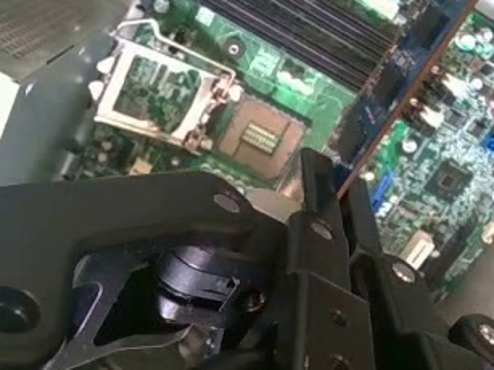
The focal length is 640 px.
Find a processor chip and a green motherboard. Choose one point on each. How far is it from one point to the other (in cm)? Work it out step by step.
Processor chip: at (263, 135), depth ≈ 36.7 cm
Green motherboard: at (277, 15), depth ≈ 33.2 cm
Difference across the image ≈ 6.0 cm
Depth difference = 36.7 - 33.2 = 3.5 cm
Total distance = √(difference across the image² + depth difference²) = √(6.0² + 3.5²) = 6.9 cm
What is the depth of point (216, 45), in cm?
34.4
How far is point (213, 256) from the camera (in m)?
0.11
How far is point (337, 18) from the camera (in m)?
0.33
